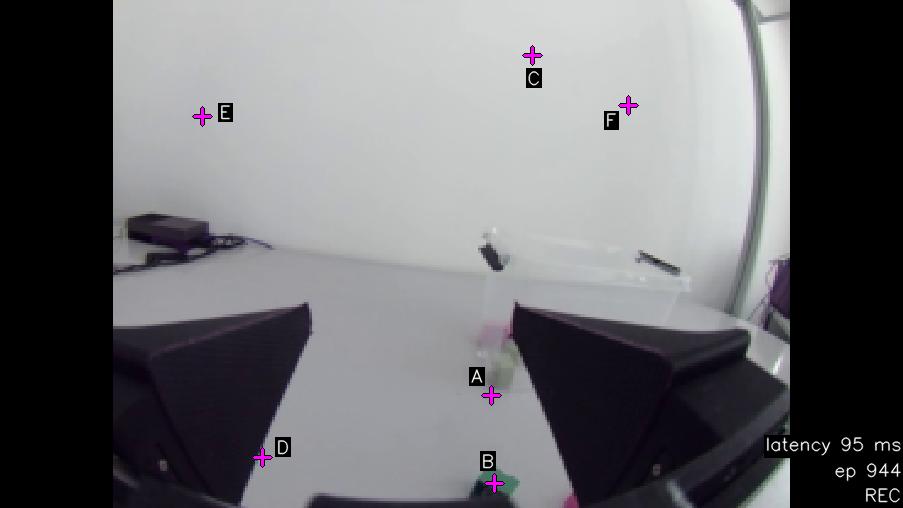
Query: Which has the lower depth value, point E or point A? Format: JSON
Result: {"estimate": "point A"}
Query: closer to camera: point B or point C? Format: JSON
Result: {"estimate": "point B"}
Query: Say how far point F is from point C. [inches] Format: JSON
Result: {"estimate_in": 13.2}
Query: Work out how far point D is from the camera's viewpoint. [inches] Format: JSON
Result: {"estimate_in": 7.9}
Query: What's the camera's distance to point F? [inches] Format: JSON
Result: {"estimate_in": 30.7}
